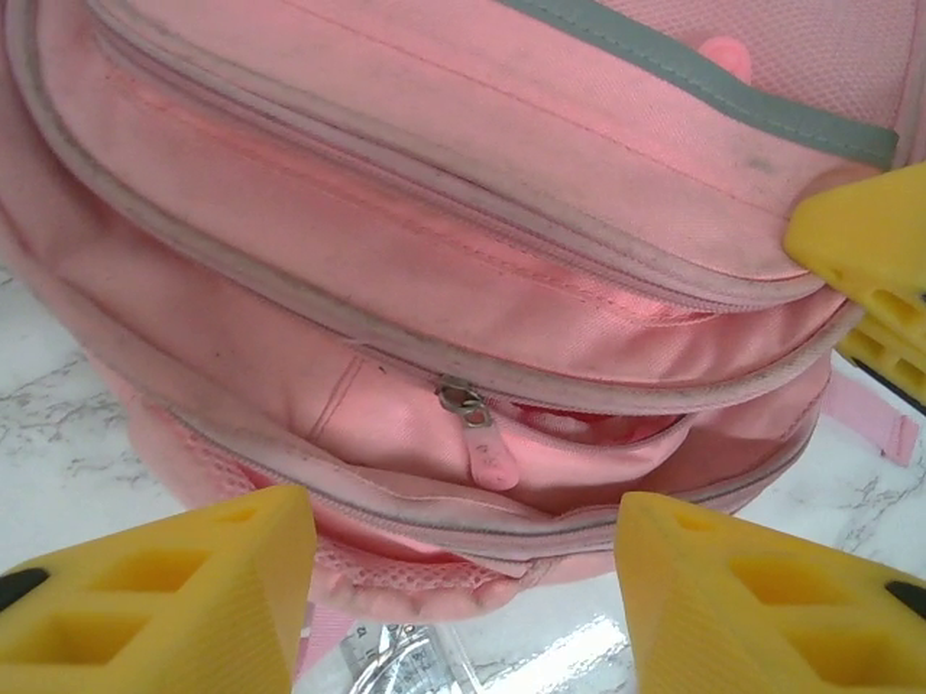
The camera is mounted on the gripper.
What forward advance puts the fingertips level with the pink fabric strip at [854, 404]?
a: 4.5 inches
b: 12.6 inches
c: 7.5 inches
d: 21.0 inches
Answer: c: 7.5 inches
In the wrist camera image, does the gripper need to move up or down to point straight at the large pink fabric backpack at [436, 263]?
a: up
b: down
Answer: a: up
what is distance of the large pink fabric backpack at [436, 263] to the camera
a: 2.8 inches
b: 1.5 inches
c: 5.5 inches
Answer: c: 5.5 inches
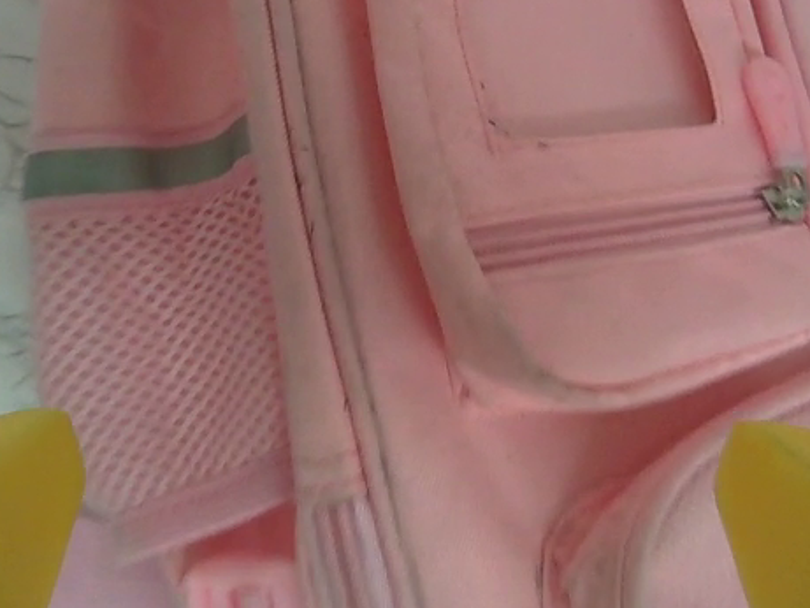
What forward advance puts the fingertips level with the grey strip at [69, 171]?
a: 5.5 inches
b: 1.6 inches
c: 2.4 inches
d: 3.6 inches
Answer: c: 2.4 inches
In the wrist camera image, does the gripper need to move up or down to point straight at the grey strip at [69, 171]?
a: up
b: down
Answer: a: up
